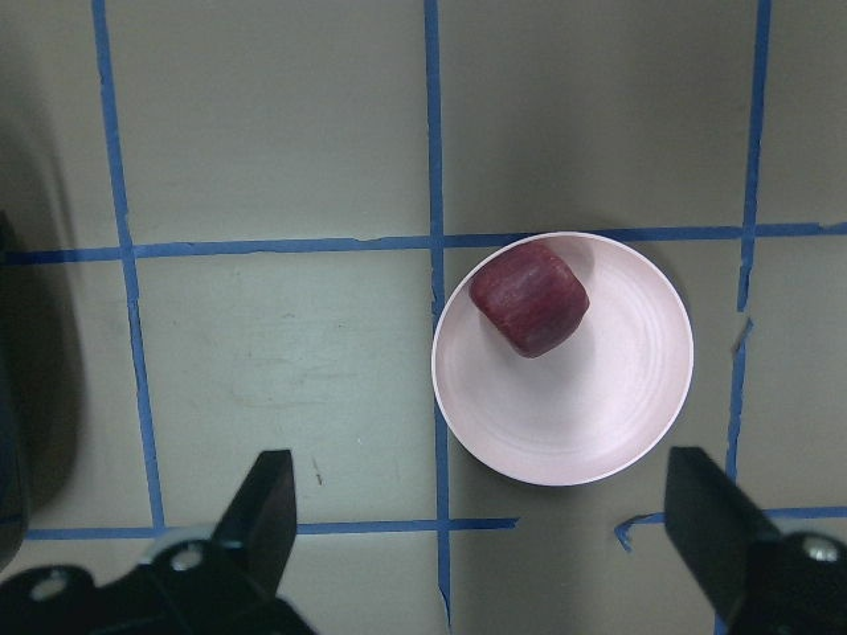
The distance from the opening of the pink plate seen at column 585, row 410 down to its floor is 0.9 in.
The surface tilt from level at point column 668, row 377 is 38 degrees.
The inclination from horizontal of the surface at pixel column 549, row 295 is 12 degrees.
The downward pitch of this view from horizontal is 79 degrees.
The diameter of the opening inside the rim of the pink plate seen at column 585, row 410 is 7.3 in.
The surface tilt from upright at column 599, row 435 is 67 degrees.
